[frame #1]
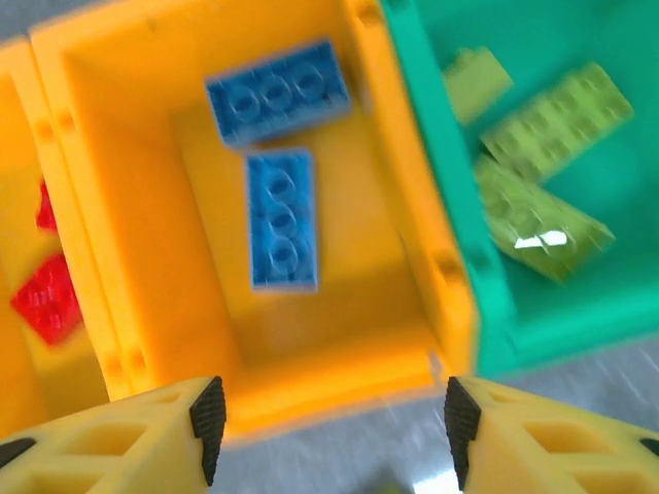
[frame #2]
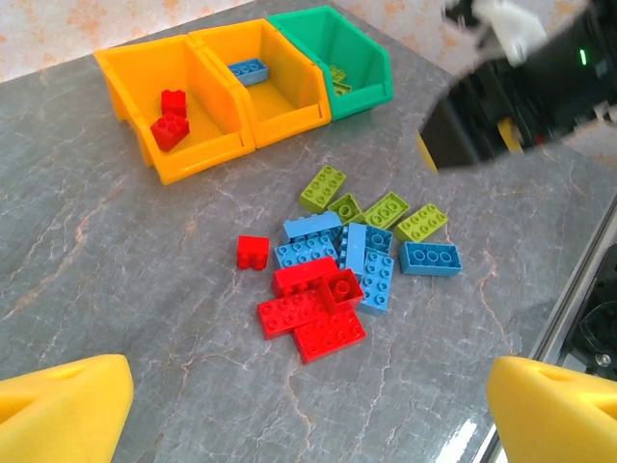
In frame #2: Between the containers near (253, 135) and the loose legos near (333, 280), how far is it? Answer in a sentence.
As the crow flies, the loose legos near (333, 280) to the containers near (253, 135) is 20.7 cm.
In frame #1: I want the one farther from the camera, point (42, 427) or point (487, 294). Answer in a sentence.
Comparing how far point (42, 427) and point (487, 294) are from the camera, the farther is point (487, 294).
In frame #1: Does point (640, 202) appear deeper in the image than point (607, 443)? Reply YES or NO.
YES
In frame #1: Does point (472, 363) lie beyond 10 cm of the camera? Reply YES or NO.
YES
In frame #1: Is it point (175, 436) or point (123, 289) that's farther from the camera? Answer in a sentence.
In terms of distance to the camera, between point (175, 436) and point (123, 289) the larger belongs to point (123, 289).
